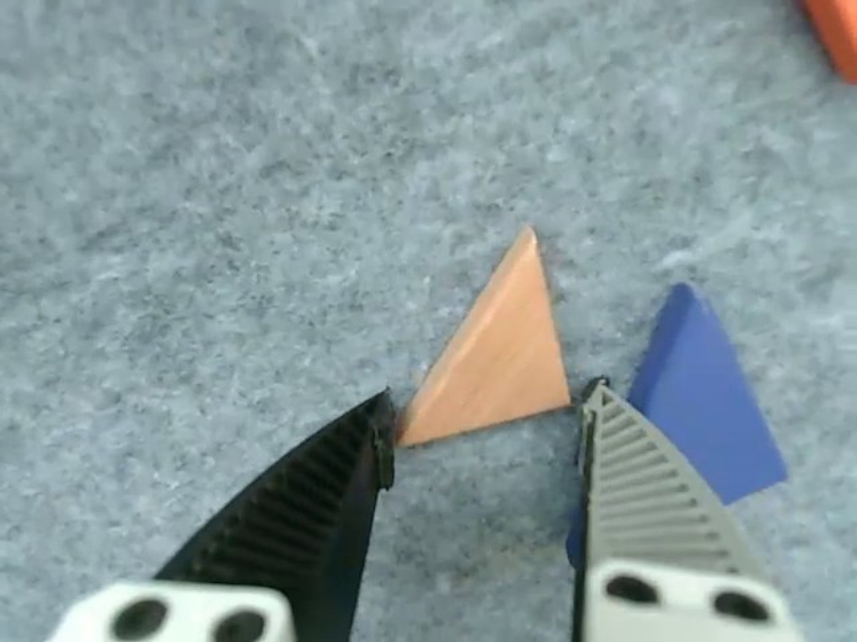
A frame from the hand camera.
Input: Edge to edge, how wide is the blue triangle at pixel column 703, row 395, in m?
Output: 0.017 meters
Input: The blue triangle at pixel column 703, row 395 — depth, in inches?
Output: 4.0 inches
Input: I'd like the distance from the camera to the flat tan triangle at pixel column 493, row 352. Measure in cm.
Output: 10.6 centimeters
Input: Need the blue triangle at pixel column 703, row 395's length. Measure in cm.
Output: 3.5 centimeters
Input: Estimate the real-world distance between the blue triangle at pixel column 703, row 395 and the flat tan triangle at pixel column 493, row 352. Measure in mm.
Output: 36 millimeters
